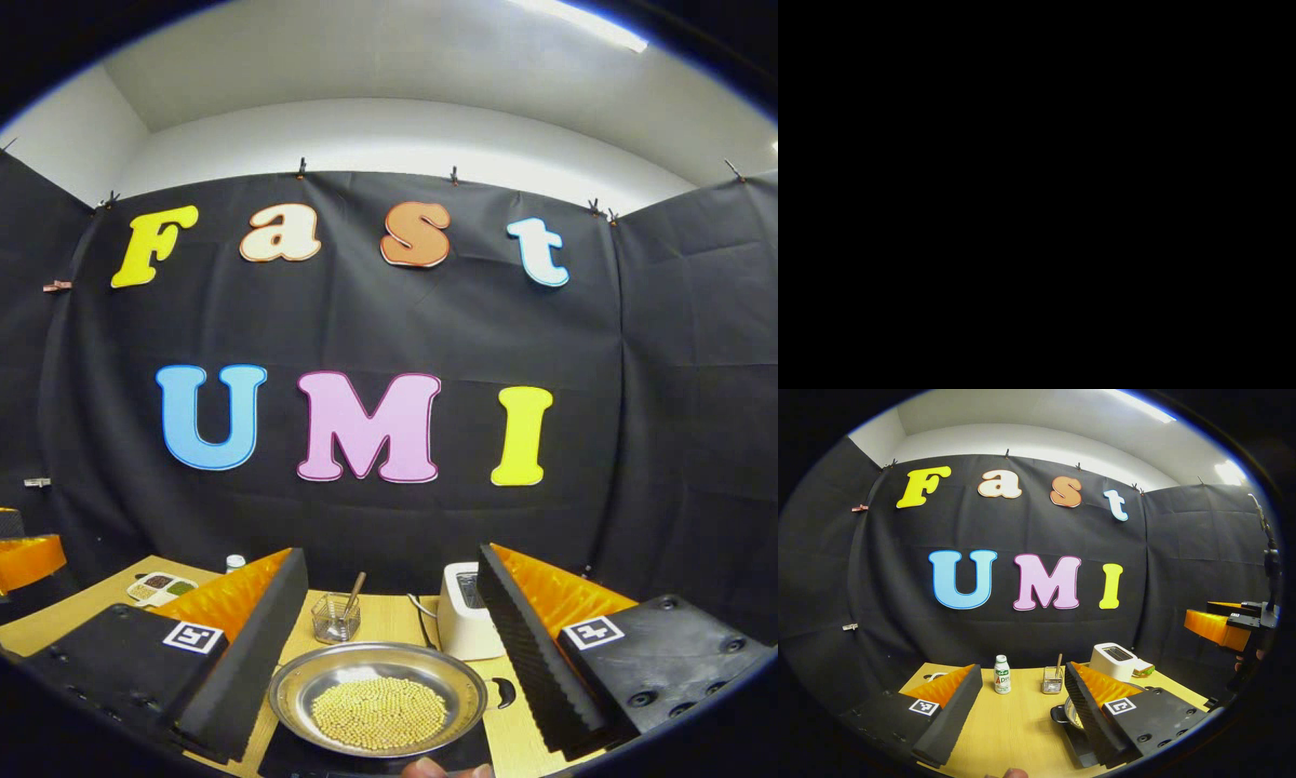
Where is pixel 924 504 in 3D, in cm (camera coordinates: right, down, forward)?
(-57.2, -47.6, 67.5)

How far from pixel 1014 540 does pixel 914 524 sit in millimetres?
540

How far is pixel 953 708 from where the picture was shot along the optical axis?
0.06m

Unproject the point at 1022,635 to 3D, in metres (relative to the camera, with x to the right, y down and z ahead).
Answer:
(-0.073, 0.304, 0.848)

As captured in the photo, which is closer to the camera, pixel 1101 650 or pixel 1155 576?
pixel 1101 650

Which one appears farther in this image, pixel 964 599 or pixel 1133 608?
pixel 1133 608

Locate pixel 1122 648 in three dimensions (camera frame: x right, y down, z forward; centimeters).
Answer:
(37.2, 30.9, 62.6)

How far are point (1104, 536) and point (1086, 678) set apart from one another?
3.286 feet

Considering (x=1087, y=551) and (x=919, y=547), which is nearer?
(x=919, y=547)

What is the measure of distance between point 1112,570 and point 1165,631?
59.4cm

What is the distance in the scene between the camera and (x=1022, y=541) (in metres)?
0.82

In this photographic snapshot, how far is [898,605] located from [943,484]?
76.8cm

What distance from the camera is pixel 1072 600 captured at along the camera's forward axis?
907 millimetres

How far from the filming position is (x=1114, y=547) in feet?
3.16

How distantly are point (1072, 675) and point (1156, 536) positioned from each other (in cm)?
130.9

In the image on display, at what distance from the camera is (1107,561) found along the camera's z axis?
951 mm

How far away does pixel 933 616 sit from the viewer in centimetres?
71.4

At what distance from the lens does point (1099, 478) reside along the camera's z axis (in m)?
0.95

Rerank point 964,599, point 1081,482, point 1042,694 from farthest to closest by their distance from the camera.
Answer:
point 1081,482 → point 964,599 → point 1042,694

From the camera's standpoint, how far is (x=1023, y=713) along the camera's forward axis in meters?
0.41

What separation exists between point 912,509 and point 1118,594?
130.3 centimetres

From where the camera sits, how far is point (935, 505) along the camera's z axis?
693 millimetres

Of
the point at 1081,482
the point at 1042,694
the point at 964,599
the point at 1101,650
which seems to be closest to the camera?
the point at 1042,694
